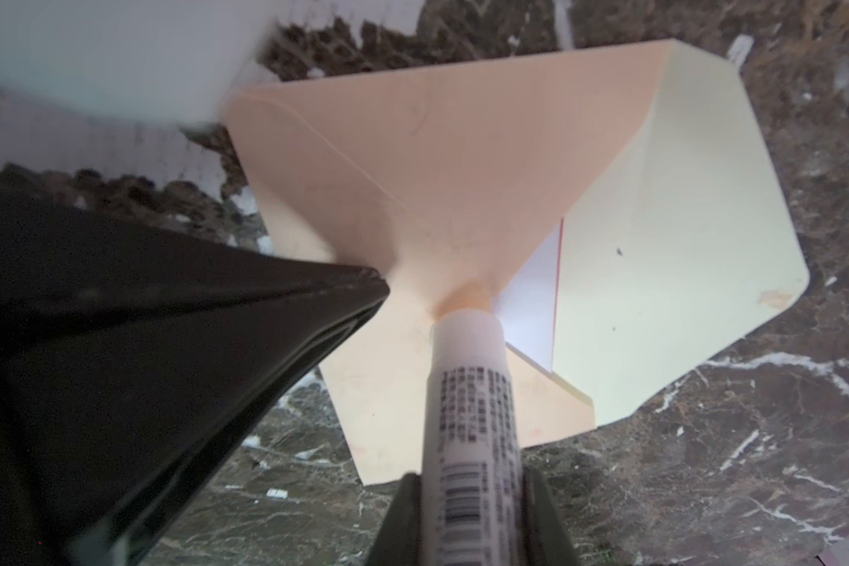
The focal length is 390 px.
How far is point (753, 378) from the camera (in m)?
0.197
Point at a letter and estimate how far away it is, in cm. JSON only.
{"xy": [534, 310], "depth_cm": 13.9}
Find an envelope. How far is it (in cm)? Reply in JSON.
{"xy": [444, 161], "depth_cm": 10.5}
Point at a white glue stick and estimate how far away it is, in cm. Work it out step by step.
Location: (470, 418)
Endpoints: (424, 432), (516, 432)
Size in pixels = 516 − 424 = 92 px
Actual size ≈ 2.2 cm
Distance = focal length × actual size / size in pixels = 390 × 2.2 / 92 = 9.3 cm
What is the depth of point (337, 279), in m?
0.097
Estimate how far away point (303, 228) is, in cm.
10.9
